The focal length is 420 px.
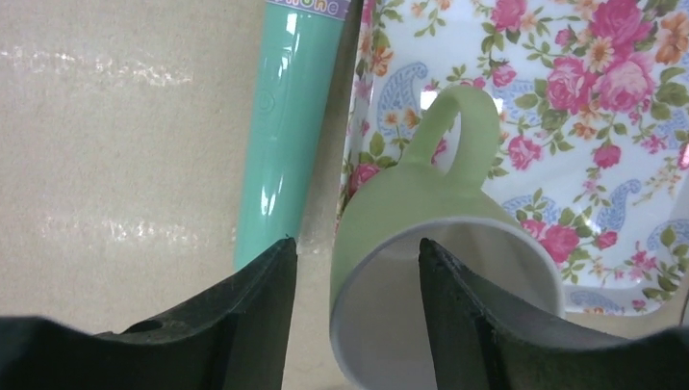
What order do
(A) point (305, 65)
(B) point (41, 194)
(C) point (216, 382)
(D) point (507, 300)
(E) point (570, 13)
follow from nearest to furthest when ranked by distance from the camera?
(C) point (216, 382) → (D) point (507, 300) → (A) point (305, 65) → (E) point (570, 13) → (B) point (41, 194)

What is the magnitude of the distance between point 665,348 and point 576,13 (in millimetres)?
217

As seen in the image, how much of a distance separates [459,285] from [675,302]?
0.266 m

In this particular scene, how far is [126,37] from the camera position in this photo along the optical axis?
0.667ft

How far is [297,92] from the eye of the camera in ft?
0.601

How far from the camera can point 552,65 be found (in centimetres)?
21.0

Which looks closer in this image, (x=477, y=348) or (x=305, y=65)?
(x=477, y=348)

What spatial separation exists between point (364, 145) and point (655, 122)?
163mm

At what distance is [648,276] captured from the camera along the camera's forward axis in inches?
10.06

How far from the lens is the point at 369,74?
8.16 inches

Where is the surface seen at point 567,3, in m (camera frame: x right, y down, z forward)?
(0.110, -0.095, 0.201)

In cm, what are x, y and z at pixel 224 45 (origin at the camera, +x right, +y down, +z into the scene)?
(-5.8, -7.3, 20.6)

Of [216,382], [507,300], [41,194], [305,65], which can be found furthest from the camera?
[41,194]

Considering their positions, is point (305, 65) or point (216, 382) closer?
point (216, 382)

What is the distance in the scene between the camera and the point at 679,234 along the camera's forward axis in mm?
241

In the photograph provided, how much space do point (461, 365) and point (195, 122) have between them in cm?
18.1

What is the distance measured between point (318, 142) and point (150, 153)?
91mm

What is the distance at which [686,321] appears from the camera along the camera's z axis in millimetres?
270

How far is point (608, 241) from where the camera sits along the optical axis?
0.247 m

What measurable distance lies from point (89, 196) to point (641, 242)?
323 mm

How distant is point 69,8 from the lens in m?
0.199

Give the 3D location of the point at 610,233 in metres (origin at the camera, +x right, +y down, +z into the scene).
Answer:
(0.161, 0.023, 0.245)

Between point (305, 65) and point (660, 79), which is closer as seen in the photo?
point (305, 65)
